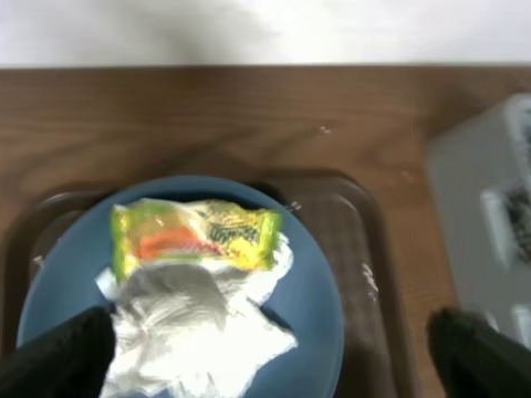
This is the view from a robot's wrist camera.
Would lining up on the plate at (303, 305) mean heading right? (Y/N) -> Y
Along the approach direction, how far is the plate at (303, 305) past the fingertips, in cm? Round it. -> 14 cm
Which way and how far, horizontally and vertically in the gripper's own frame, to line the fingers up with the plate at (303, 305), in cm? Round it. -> right 3 cm / down 13 cm
